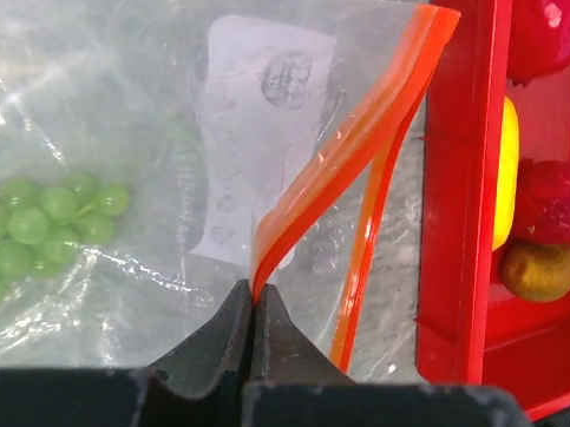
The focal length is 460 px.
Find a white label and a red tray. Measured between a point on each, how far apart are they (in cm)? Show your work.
White label: at (262, 104), depth: about 29.3 cm
Red tray: at (556, 353), depth: about 41.9 cm
Difference across the image: about 32.6 cm
Depth difference = 41.9 - 29.3 = 12.6 cm
Distance = sqrt(difference across the image^2 + depth difference^2) = sqrt(32.6^2 + 12.6^2) = 35.0 cm
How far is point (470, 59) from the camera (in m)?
0.280
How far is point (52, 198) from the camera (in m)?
0.259
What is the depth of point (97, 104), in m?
0.257
